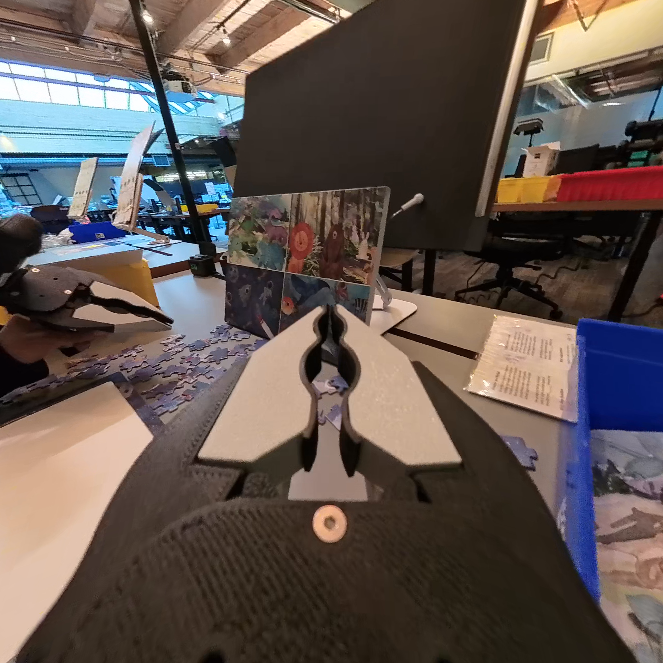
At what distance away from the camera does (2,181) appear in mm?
4682

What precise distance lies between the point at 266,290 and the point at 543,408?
384 millimetres

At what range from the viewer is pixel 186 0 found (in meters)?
3.943

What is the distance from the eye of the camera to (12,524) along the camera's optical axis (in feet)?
0.712

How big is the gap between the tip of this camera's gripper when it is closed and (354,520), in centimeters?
11.3

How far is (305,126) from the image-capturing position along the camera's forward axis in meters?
0.414

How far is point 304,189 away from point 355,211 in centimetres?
13.4

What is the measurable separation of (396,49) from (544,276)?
2943mm

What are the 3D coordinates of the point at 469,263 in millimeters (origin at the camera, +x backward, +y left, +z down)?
(-3159, -1571, -775)

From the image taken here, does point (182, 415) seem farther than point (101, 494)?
No

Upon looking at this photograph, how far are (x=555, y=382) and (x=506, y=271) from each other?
1960mm

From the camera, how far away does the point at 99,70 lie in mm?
4535

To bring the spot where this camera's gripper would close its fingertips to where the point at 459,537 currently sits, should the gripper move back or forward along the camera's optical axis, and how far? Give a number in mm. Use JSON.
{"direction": "back", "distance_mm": 104}

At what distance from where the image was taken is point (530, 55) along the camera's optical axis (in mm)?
256

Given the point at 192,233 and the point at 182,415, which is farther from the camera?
the point at 192,233

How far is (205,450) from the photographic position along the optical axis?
6.6cm

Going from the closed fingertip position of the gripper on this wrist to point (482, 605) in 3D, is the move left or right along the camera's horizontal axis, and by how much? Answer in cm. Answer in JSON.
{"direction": "right", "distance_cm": 2.2}

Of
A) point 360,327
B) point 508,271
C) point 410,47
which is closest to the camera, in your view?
point 360,327

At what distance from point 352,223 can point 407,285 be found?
192.8cm

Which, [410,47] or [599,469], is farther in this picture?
[410,47]

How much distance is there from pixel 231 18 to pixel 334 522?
670.3 centimetres

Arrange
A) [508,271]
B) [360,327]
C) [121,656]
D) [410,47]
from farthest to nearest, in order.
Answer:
1. [508,271]
2. [410,47]
3. [360,327]
4. [121,656]

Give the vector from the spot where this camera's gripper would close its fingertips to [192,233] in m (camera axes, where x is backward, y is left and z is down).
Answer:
(-4.593, 2.377, -1.656)

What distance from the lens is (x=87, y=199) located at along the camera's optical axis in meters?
1.992

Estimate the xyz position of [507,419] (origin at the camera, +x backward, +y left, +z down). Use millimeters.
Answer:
(-272, -172, 86)

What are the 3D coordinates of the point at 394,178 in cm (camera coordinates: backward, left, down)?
(-33.5, -7.6, -18.4)

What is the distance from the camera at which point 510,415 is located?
27.5 centimetres
